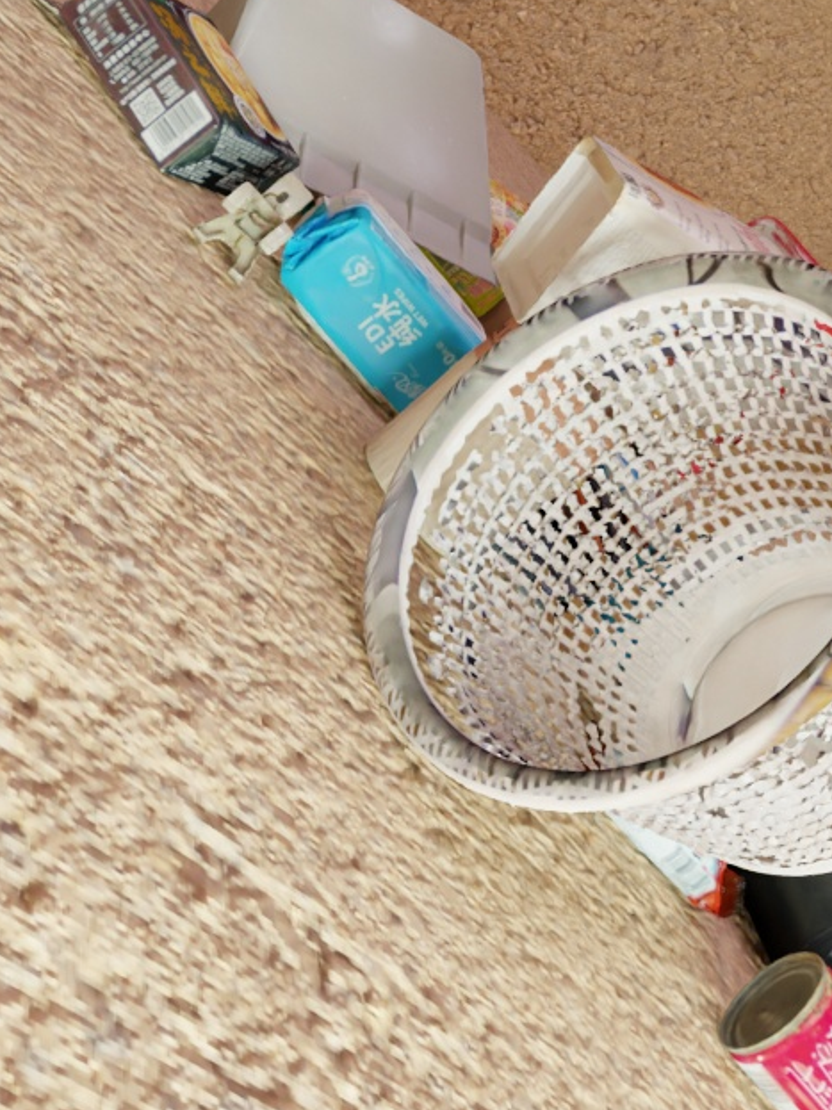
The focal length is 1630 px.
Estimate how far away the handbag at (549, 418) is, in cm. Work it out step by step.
Edges: (589, 317), (589, 547)
Physical size: about 14.8 cm
Apparent size = 547 - 317 = 230 px
Distance = focal length * physical size / apparent size = 1630 * 14.8 / 230 = 104.9 cm
